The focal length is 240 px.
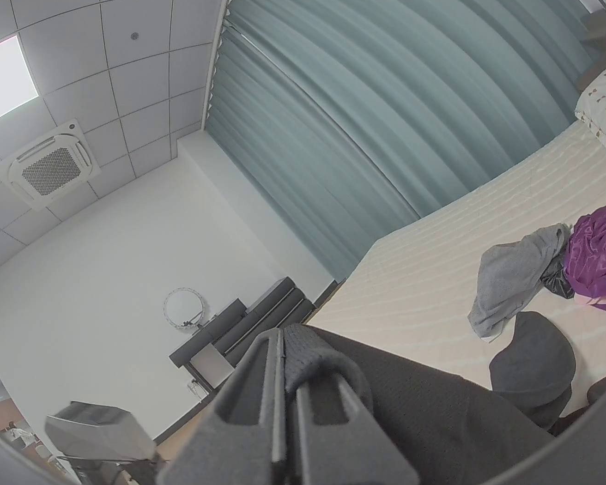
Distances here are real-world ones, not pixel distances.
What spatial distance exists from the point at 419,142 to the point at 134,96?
2.54 metres

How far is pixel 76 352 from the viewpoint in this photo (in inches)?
78.27

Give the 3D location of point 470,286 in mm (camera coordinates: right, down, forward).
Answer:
(511, 145, 659)

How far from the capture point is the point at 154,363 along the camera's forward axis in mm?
2369

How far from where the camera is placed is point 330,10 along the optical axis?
45.23 inches

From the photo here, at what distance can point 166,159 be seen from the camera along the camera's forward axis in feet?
9.82

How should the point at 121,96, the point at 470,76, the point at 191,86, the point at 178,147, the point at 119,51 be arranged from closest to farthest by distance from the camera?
the point at 470,76
the point at 119,51
the point at 121,96
the point at 191,86
the point at 178,147

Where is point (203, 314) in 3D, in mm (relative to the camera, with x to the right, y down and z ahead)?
(-1201, 908, 2768)

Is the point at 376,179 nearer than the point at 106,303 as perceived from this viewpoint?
Yes

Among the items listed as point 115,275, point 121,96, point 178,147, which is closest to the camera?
point 121,96

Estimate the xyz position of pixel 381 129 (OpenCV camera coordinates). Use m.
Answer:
(0.576, -0.786, 1.551)

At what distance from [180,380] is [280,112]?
10.319 feet

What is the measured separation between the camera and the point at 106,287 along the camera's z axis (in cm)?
233.8

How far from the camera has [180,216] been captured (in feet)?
9.68

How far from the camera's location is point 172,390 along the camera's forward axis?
7.766ft

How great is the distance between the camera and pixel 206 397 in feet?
8.00

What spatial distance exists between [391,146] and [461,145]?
48.8 centimetres

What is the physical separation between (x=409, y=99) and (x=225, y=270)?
8.950 ft

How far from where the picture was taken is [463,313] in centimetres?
60.0

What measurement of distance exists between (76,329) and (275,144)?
10.460 ft

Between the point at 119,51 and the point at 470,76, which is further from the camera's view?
the point at 119,51

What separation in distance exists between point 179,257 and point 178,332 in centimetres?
92.1

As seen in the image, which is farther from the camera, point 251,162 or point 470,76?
point 251,162
